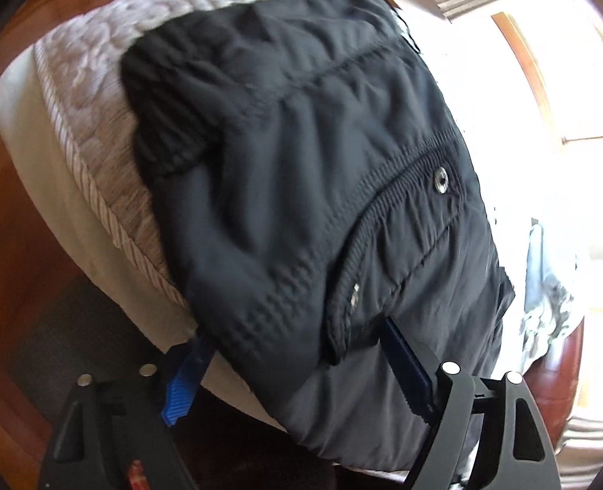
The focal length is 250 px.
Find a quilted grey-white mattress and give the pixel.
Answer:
[94, 99]

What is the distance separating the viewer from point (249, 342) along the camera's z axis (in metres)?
0.073

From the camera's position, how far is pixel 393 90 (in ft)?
0.308

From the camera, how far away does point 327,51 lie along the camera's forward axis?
7.3 cm

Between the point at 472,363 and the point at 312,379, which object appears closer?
the point at 312,379

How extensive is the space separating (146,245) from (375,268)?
9.9 centimetres

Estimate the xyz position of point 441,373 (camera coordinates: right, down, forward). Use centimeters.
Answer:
(4.8, 4.4, 6.6)

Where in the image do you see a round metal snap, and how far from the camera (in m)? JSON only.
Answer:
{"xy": [442, 181], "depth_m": 0.117}

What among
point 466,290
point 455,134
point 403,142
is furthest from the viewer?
point 466,290

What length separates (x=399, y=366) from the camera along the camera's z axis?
8.6cm

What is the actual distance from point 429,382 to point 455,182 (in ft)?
0.380

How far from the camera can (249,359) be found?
0.244 ft

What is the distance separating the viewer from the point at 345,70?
0.080 m

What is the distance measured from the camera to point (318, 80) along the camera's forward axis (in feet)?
0.246

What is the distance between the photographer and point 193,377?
0.243ft

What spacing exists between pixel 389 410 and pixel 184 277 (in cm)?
13.4

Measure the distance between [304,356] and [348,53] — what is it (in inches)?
4.83

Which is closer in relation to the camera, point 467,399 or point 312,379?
point 467,399

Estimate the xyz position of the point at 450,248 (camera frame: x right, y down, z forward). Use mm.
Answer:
(93, 1, 135)
